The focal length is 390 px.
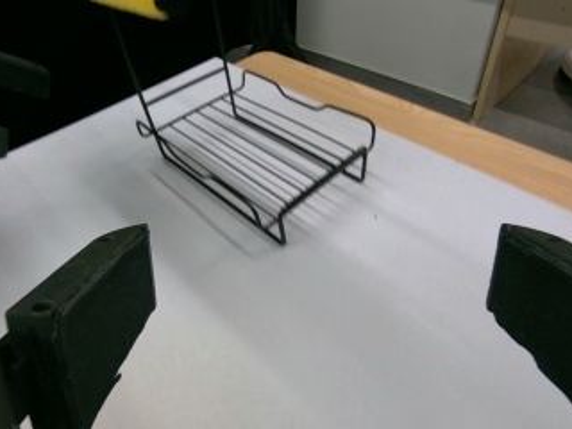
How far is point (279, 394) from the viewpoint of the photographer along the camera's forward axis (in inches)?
9.70

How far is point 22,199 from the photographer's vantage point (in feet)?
1.328

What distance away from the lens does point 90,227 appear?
1.206 feet

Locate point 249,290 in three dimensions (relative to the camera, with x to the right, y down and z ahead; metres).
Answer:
(-0.029, 0.059, 0.303)

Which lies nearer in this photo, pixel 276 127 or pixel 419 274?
pixel 419 274

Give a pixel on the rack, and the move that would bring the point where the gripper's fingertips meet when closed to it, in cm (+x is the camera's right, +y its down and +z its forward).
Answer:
(256, 152), offset (-4.1, -7.7, 31.7)

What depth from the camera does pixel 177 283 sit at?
1.032ft

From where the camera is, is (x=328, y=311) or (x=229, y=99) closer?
(x=328, y=311)

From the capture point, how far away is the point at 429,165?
0.390 metres

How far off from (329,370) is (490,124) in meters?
1.435

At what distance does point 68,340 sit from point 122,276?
1.8 cm

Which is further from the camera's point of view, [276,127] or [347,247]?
[276,127]

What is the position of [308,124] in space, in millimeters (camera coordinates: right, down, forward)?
(27, -107, 462)

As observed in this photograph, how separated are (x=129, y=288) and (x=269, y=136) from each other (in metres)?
0.385

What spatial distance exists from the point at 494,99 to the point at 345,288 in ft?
4.744

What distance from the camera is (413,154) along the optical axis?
0.404 meters

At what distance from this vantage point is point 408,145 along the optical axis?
41.6cm

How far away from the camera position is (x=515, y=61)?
55.41 inches
